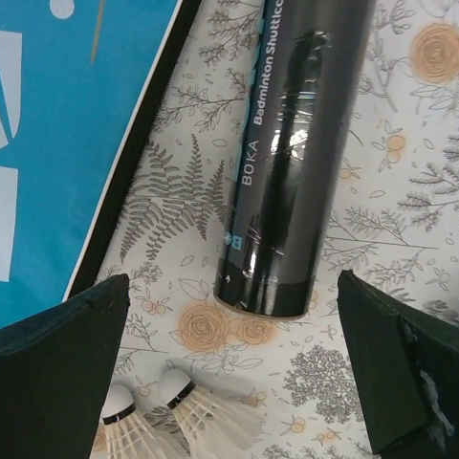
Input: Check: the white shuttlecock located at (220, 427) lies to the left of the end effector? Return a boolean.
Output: True
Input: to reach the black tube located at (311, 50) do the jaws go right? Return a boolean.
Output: True
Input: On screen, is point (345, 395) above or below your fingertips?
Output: Below
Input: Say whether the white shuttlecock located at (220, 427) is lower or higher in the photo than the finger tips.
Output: Lower
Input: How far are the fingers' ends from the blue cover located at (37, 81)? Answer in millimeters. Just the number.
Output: 203
